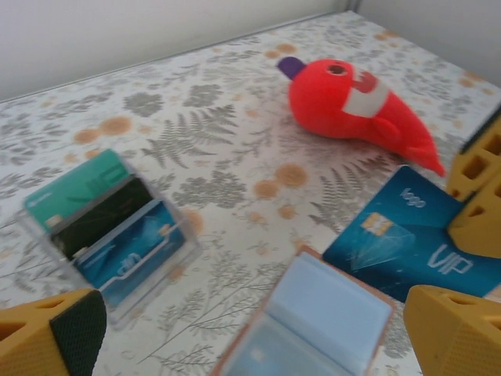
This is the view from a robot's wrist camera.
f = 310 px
Query: If the robot moves its gripper to the right, does the gripper move toward the card? Return a boolean.
Result: false
Query: In this view, are the fingertips located to the right of the plush toy? Return a boolean.
Result: false
Query: For reaching the plush toy, does the card go up or down in the picture?
Result: up
Query: Would the fingertips stop short of being level with the plush toy if the gripper moved 0.47 meters the way it points? Return a boolean.
Result: false
